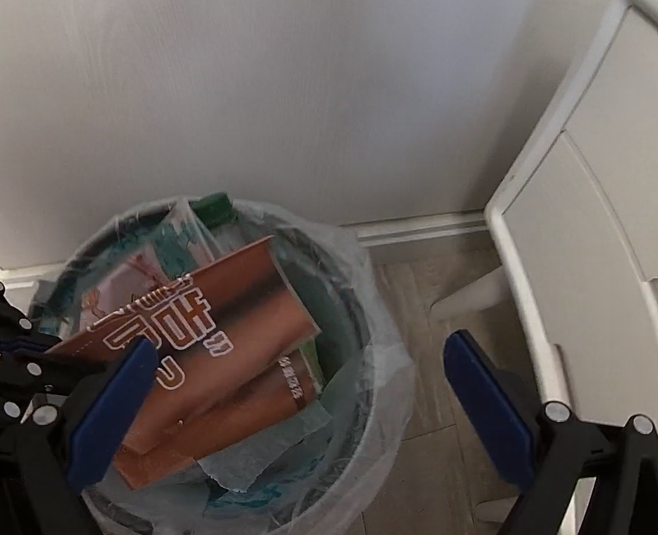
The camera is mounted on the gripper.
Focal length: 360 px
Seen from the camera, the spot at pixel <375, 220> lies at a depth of 55.4cm.
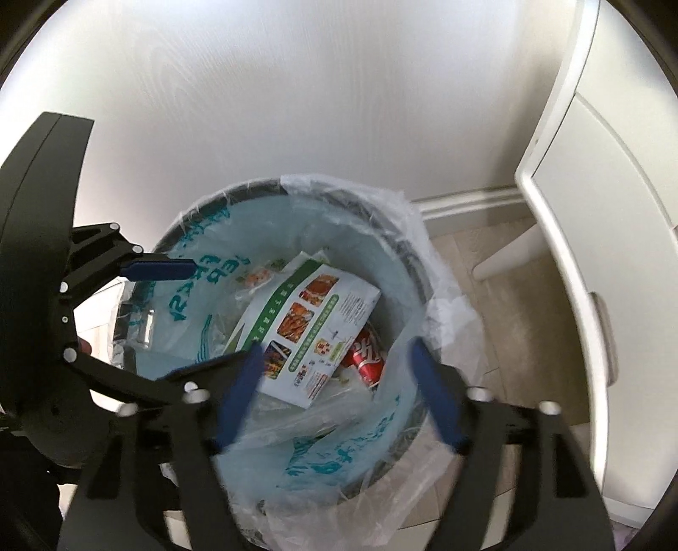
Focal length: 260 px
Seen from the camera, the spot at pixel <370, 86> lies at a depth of 21.9cm.
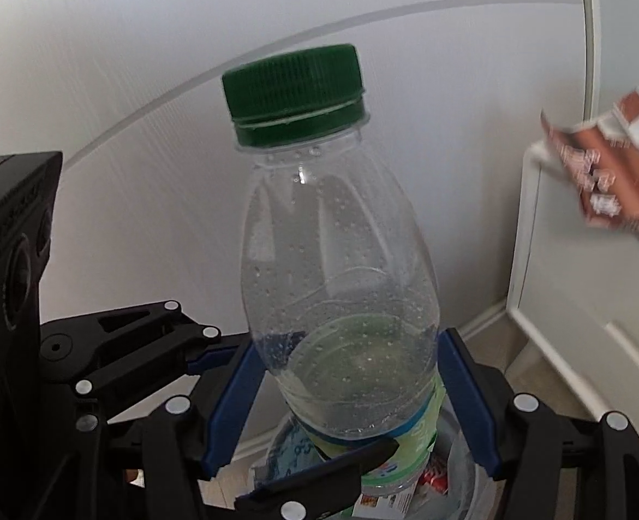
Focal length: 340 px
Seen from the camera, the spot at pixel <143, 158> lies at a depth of 26.8cm.
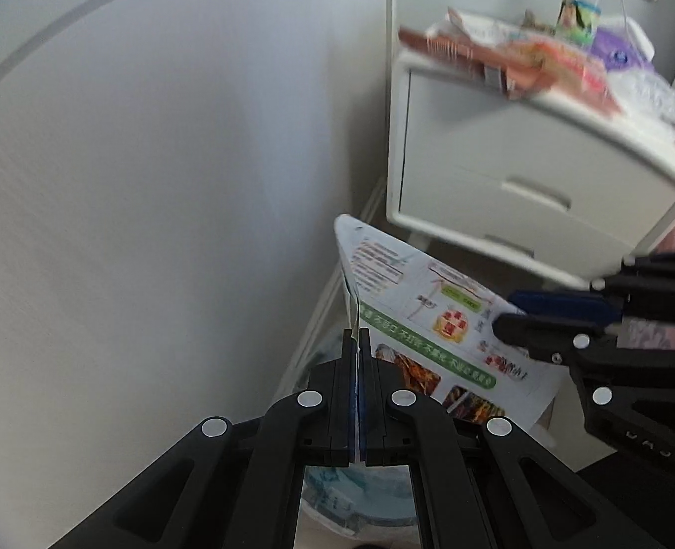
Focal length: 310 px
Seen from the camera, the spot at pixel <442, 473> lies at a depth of 4.9cm.
